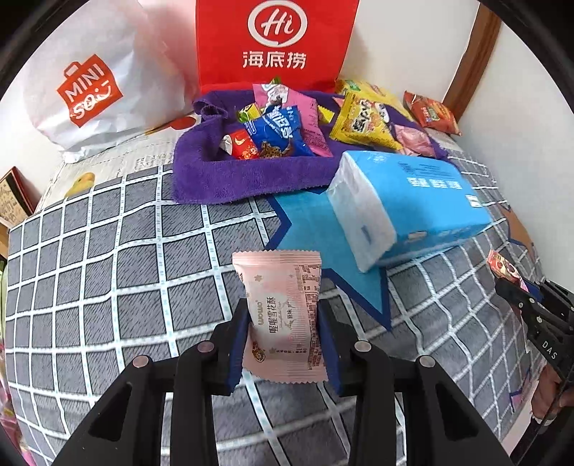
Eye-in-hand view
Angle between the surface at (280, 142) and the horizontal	78 degrees
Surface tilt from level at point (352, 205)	89 degrees
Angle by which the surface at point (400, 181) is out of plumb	86 degrees
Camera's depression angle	54 degrees
